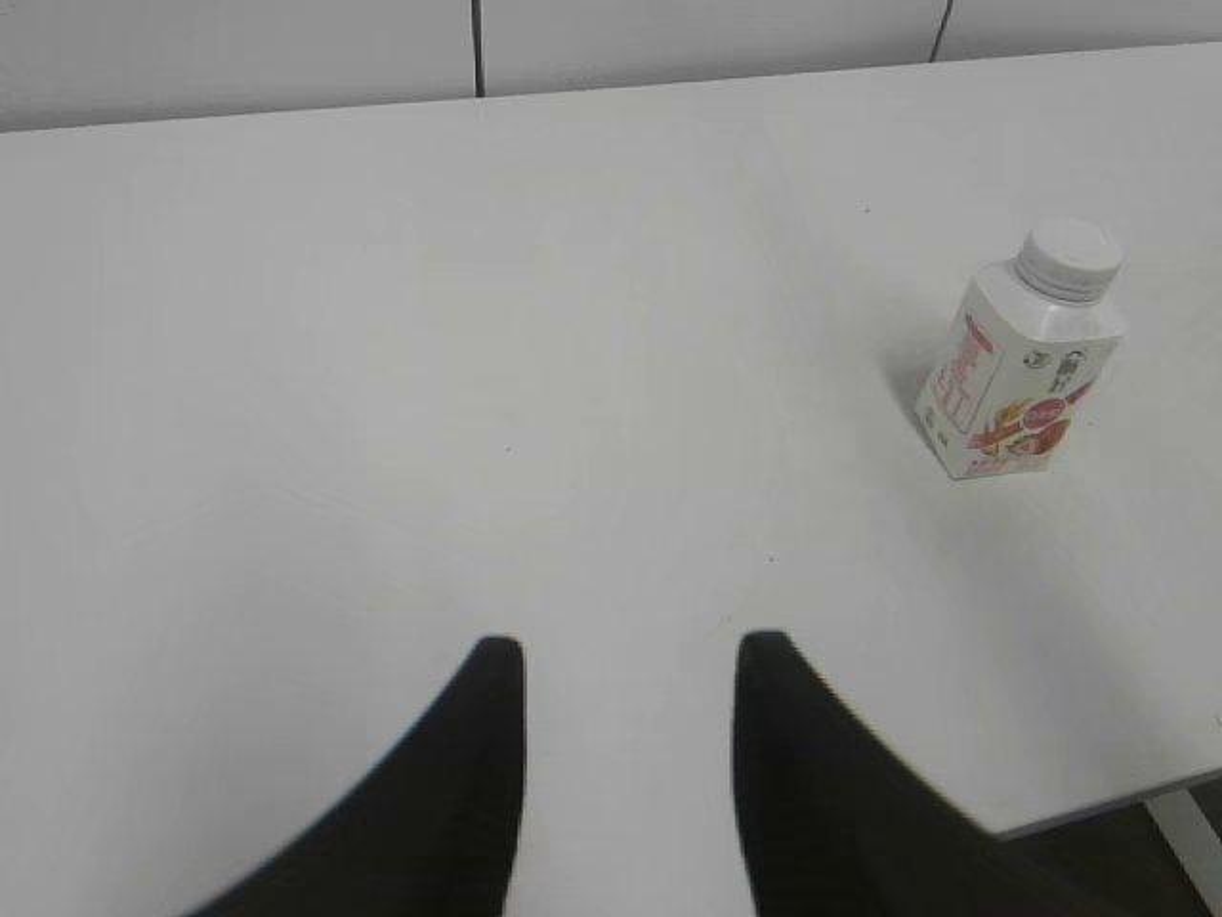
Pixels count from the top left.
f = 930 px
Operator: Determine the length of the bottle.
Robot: 109 mm
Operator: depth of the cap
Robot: 321 mm
